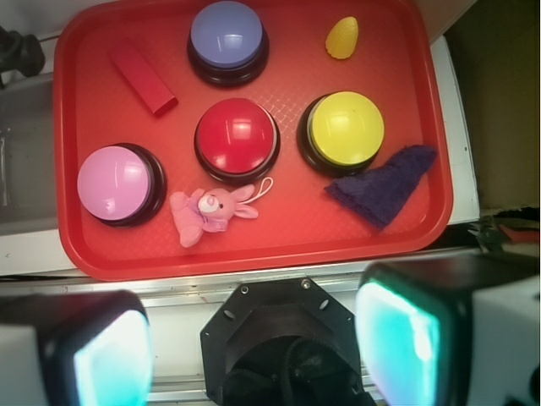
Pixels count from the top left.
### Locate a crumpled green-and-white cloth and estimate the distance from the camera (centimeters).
This photo doesn't show any crumpled green-and-white cloth.

### Where in the image can you see the red button?
(236, 134)

### Find the block and give the pixel.
(142, 75)

